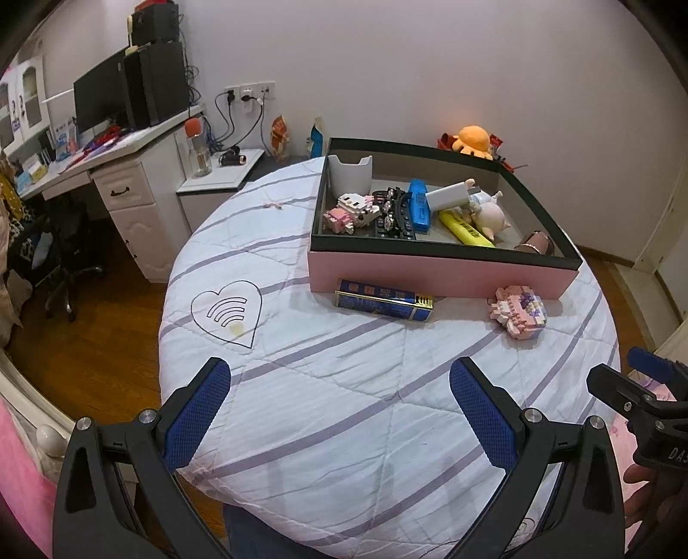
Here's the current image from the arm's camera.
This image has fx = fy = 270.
Relative to the camera, the round worktop at 327,388 sits at a depth of 6.7 in.
Relative to the camera, the spot at pixel 410,360 sits at a depth of 7.3 in.
Relative to the camera, the spot at pixel 497,274 sits at a depth of 8.1 in.
Relative to the camera, the spot at pixel 299,470 sits at a depth of 5.1 in.
Relative to the camera, the spot at pixel 339,143 sits at a depth of 13.5 in.
Relative to the camera, the spot at pixel 468,231 sits at a depth of 10.5 in.
Of the two, the spot at pixel 523,170 and the spot at pixel 268,332, the farther is the spot at pixel 523,170.
